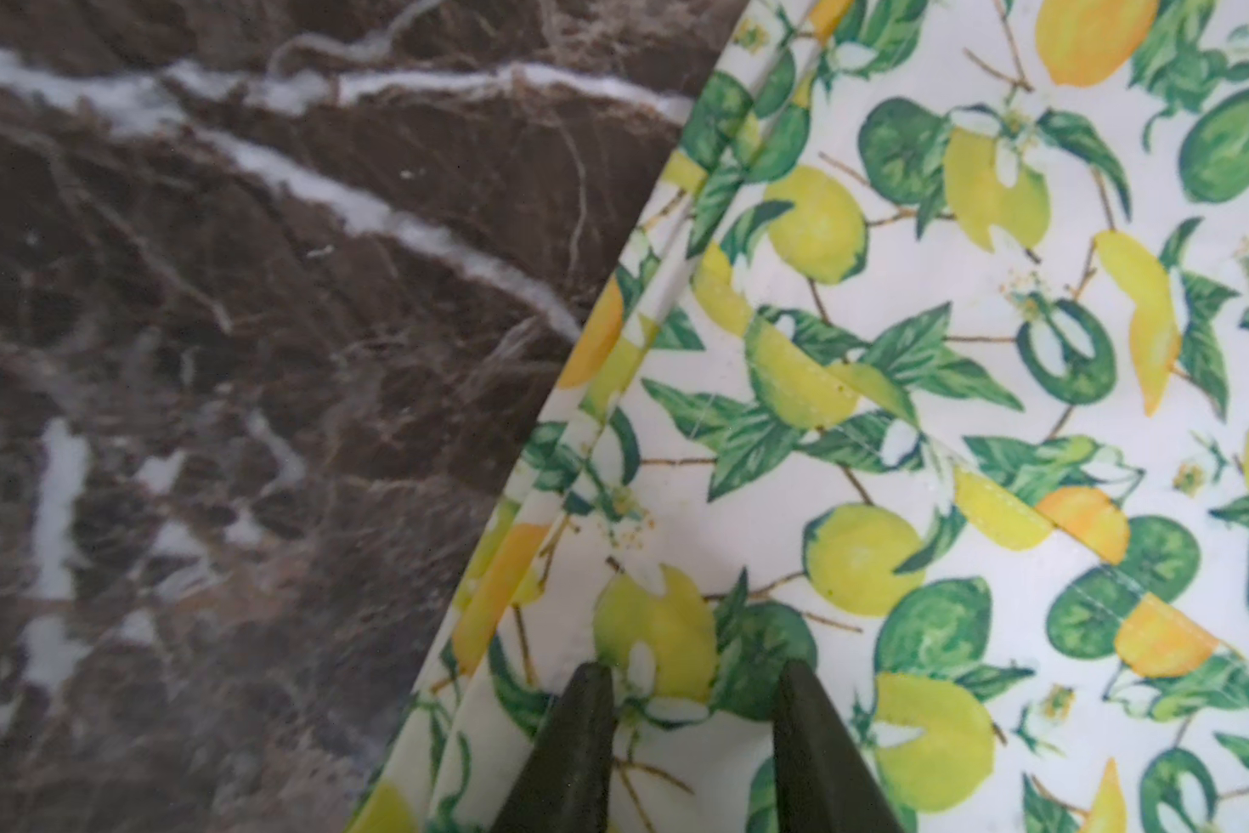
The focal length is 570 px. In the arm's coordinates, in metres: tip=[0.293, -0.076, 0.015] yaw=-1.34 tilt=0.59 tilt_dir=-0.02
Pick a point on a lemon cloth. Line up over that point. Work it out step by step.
Lemon cloth: at (1028, 414)
Where the gripper would land: (679, 686)
Gap right in the image ≈ 0.065 m
Gap up in the image ≈ 0.045 m
Image right, in the arm's axes = (cos(yaw), sin(yaw)) = (cos(-1.34), sin(-1.34)) = (0.229, -0.973)
Image up, in the arm's axes = (-sin(yaw), cos(yaw)) = (0.973, 0.229)
Move = gap right × image right + gap up × image up = 0.065 × (0.229, -0.973) + 0.045 × (0.973, 0.229) = (0.059, -0.053) m
New position = tip + move = (0.293, -0.076) + (0.059, -0.053) = (0.352, -0.129) m
Length of the move = √(0.059² + (-0.053)²) = 0.079 m
Lined up already (within 0.02 m)? 0.079 ≥ 0.02, so no
